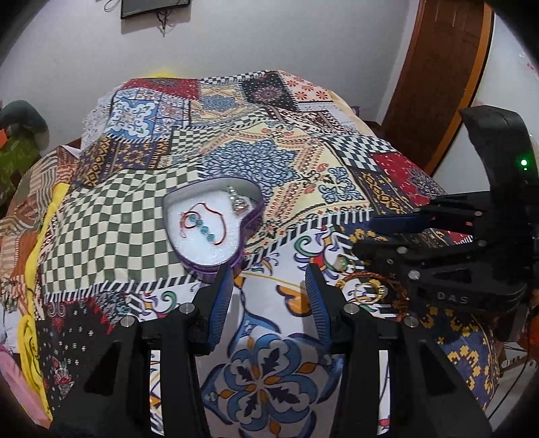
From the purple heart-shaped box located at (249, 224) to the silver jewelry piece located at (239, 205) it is 22mm.
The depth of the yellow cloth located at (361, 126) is 521mm.
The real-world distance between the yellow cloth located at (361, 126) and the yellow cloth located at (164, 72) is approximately 1166mm.
